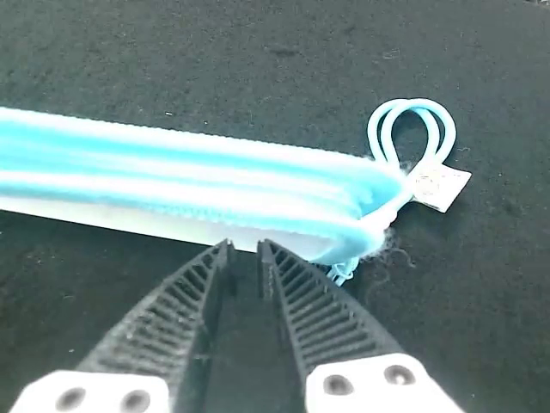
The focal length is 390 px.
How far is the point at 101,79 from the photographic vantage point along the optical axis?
0.839 ft

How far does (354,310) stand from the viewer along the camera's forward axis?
0.106 meters

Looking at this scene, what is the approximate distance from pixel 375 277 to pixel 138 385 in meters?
0.147

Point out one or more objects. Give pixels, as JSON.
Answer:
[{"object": "pouch", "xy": [198, 184]}]

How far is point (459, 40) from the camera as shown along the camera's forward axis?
0.286 metres

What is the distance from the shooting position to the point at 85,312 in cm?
18.5

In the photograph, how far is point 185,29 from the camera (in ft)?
0.927

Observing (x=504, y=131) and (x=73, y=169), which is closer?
(x=73, y=169)

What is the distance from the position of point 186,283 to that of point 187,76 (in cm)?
18.5

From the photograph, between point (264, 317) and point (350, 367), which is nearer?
point (350, 367)

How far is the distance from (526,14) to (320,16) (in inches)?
6.44

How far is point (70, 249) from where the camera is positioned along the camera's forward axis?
0.199 meters

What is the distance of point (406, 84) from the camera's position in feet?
0.865

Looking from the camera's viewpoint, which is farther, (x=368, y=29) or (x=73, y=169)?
(x=368, y=29)

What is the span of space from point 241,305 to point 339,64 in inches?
7.01

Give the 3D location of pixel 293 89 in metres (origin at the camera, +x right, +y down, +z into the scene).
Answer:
(0.015, -0.075, 0.258)

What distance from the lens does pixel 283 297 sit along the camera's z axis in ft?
0.367

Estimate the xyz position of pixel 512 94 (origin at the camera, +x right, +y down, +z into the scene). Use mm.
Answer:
(163, -73, 262)
